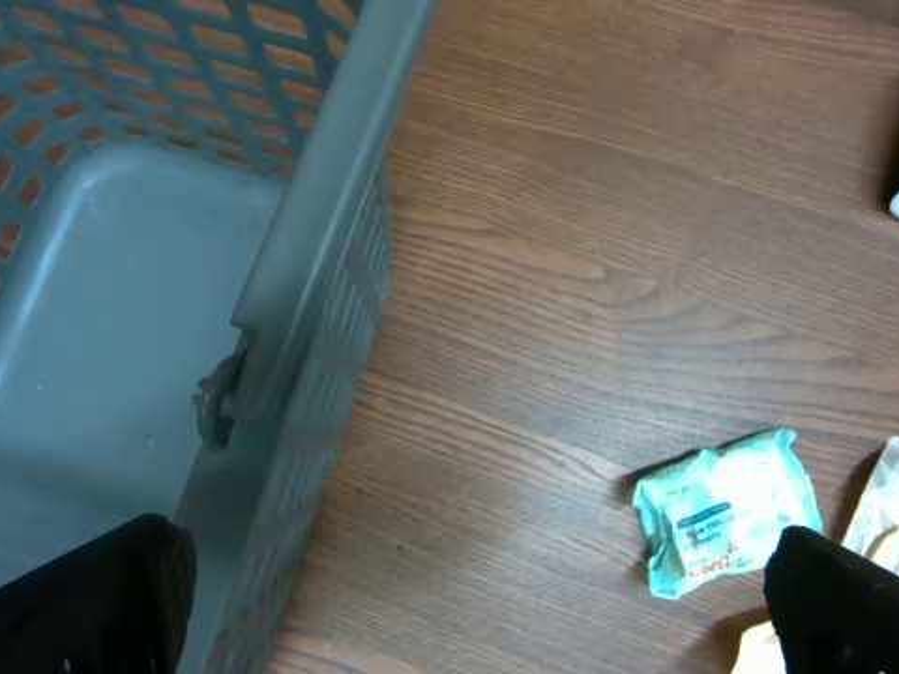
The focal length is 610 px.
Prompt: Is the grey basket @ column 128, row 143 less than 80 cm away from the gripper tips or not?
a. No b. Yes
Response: b

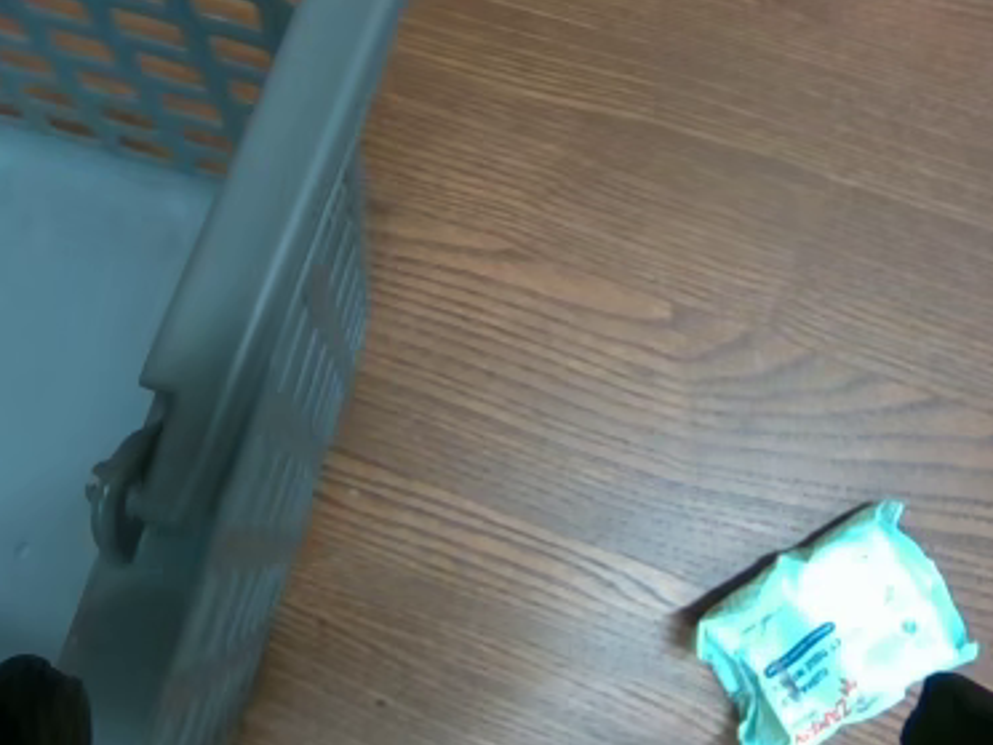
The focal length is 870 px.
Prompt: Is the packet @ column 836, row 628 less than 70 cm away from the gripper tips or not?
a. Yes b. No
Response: a

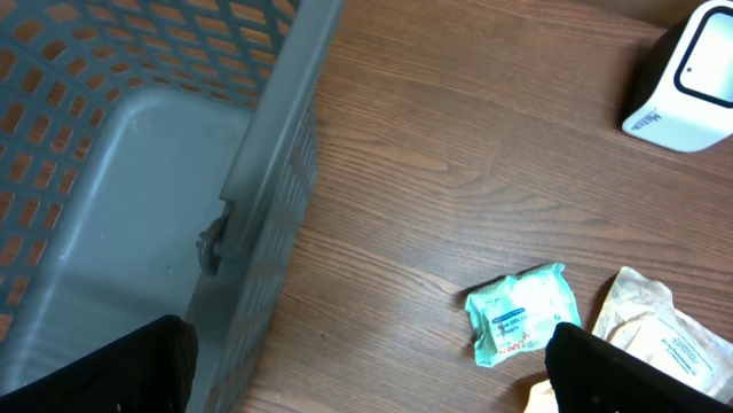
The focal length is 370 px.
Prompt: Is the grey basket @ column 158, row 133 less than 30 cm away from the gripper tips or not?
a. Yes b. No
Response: b

